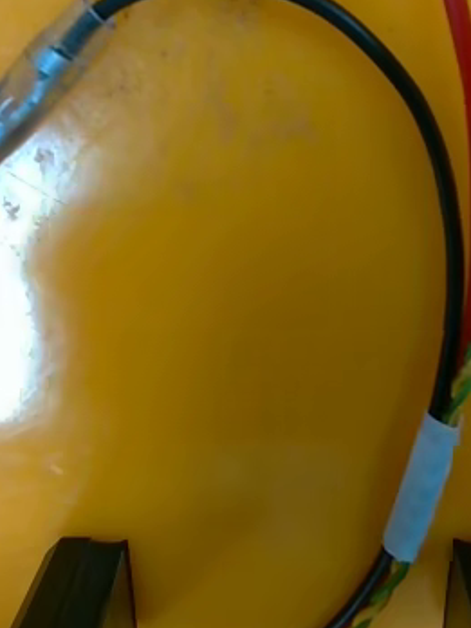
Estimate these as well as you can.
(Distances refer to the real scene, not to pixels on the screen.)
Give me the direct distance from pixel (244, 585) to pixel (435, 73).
around 7.5 cm
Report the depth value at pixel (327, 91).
around 7.1 cm
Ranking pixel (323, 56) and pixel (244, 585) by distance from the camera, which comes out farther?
pixel (244, 585)
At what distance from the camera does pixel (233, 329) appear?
around 8.6 cm
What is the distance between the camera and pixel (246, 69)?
around 7.0 cm
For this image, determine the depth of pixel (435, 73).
around 6.9 cm
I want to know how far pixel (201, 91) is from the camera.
around 7.2 cm
